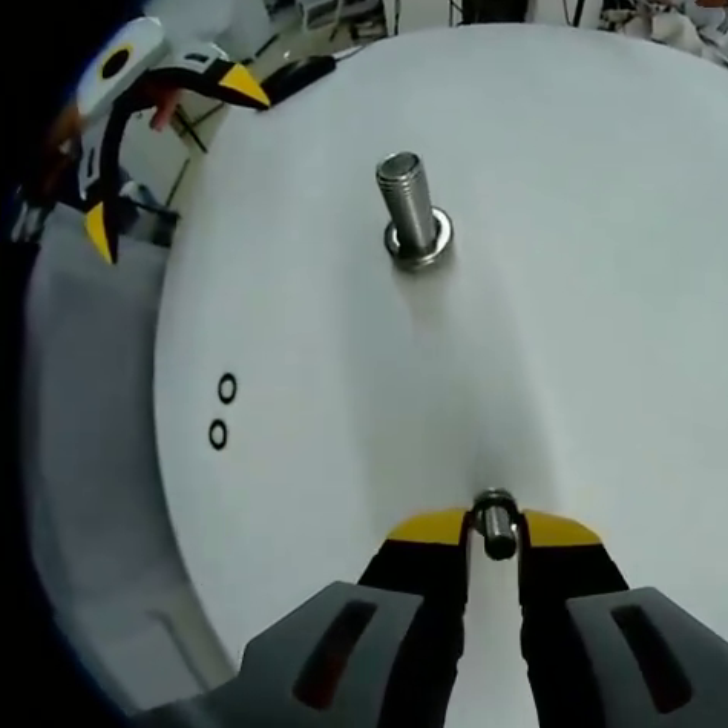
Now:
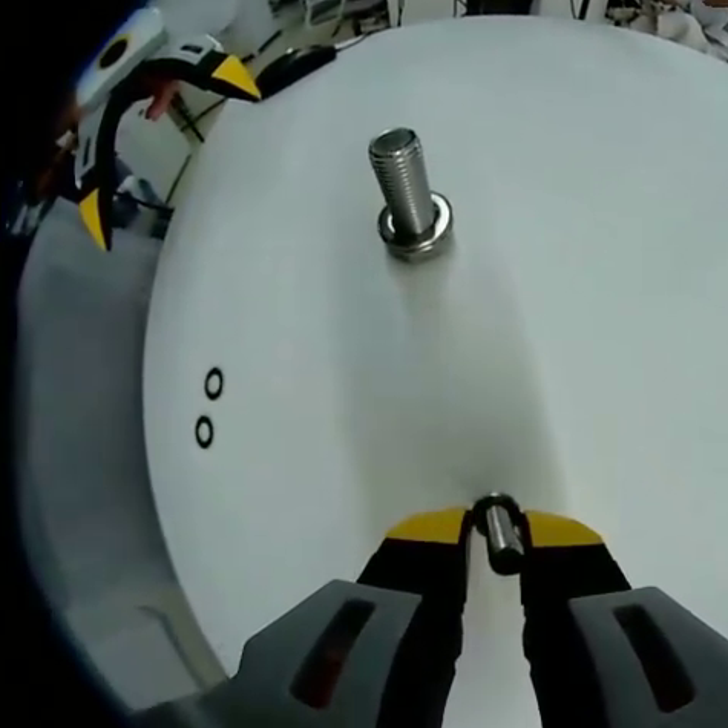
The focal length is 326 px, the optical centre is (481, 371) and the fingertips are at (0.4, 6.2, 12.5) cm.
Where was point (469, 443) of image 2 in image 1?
[469, 447]
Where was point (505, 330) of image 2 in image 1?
[502, 338]
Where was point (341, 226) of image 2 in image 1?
[347, 238]
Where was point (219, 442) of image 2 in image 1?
[233, 445]
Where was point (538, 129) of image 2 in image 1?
[536, 139]
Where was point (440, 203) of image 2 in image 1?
[441, 217]
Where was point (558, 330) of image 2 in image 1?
[553, 337]
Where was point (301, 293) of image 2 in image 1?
[310, 303]
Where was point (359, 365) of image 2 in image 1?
[366, 372]
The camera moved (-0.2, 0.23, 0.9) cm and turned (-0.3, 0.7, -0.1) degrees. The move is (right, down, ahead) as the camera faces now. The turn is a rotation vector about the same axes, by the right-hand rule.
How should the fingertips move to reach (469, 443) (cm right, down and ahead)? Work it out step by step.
Same point in image 1: (469, 447)
Lens distortion: small
With the camera's turn undone = (469, 447) rotated by (0.3, -0.7, 0.1) degrees = (465, 445)
Disparity in x = 465 - 469 = -4 px, too small to triangulate
Depth by eye: about 13.7 cm
Right of the camera = (x - centre x) * depth / focal length = (469 - 481) * 13.7 / 326 = -0.5 cm
Down from the camera = (y - centre y) * depth / focal length = (443 - 371) * 13.7 / 326 = 3.0 cm
From the fingertips = (right, down, depth) - fingertips = (-0.5, 3.0, 13.7) - (0.4, 6.2, 12.5) = (-0.9, -3.2, 1.2) cm
Would closing now pinch that exact spot? no
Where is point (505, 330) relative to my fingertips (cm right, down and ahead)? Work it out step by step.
Same point in image 1: (502, 338)
Lens distortion: small
With the camera's turn undone = (502, 338) rotated by (0.3, -0.7, 0.1) degrees = (498, 336)
Disparity in x = 498 - 505 = -7 px, too small to triangulate
Depth by eye: about 14.7 cm
Right of the camera = (x - centre x) * depth / focal length = (505 - 481) * 14.7 / 326 = 1.1 cm
Down from the camera = (y - centre y) * depth / focal length = (330 - 371) * 14.7 / 326 = -1.8 cm
From the fingertips = (right, down, depth) - fingertips = (1.1, -1.8, 14.7) - (0.4, 6.2, 12.5) = (0.7, -8.0, 2.2) cm
Would closing now pinch that exact spot? no
